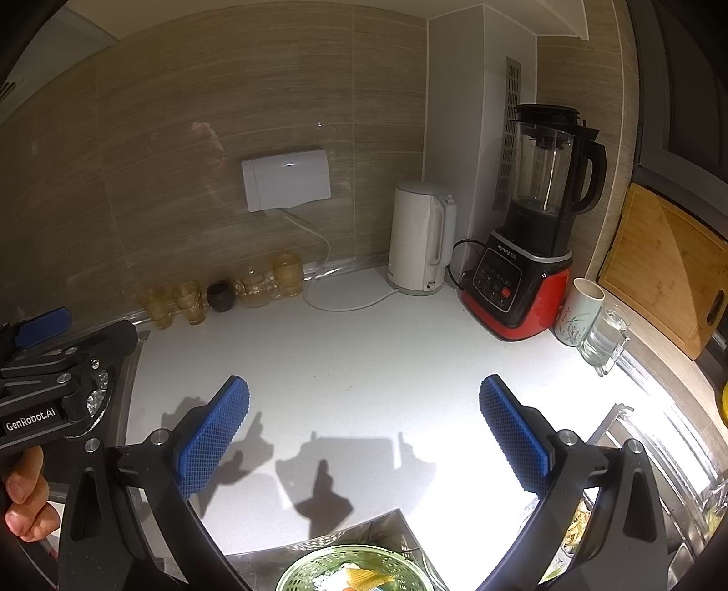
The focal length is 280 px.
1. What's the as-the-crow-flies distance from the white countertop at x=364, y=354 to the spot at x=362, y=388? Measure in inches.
3.1 in.
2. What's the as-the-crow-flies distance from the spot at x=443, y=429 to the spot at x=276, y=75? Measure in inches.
29.0 in.
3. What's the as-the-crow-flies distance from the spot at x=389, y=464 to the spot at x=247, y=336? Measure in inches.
15.1 in.
